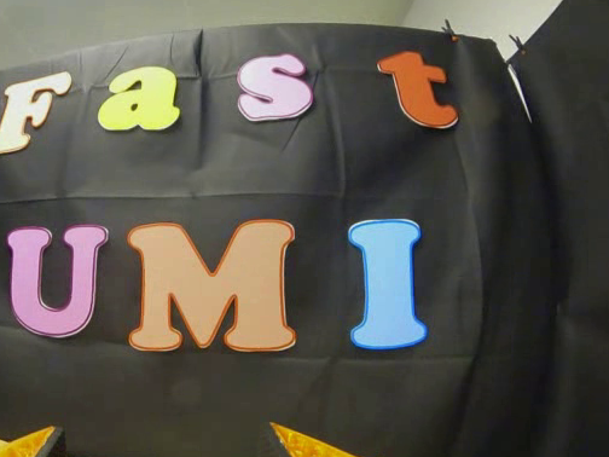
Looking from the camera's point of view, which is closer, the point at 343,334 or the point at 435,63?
the point at 343,334

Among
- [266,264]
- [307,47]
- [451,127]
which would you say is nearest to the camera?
[266,264]

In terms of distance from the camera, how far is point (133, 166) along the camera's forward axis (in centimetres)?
94.9

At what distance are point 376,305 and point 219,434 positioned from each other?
442 mm

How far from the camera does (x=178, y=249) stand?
2.789 ft

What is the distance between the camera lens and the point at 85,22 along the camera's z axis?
1.866m

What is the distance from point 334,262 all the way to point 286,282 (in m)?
0.110

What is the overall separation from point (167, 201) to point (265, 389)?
53.4cm

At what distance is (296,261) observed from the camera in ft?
2.759

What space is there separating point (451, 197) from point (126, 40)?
118.5cm

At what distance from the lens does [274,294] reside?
32.04 inches

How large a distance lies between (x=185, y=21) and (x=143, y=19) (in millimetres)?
257

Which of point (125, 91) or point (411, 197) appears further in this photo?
point (125, 91)

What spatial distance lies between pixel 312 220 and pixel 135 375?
0.543 metres

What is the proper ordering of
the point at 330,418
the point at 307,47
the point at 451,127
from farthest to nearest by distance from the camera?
the point at 307,47
the point at 451,127
the point at 330,418

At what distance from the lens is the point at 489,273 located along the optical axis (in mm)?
823

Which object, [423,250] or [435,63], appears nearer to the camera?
[423,250]

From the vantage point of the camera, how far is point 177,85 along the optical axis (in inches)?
42.06

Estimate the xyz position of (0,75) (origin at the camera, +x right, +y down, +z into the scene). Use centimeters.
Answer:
(-113.5, -79.5, 118.4)

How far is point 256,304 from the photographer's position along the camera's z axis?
80.6cm

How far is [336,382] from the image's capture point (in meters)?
0.750

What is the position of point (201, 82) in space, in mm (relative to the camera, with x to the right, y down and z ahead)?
(-260, -485, 1068)

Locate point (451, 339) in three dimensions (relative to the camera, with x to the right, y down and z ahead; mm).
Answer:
(326, 236, 777)
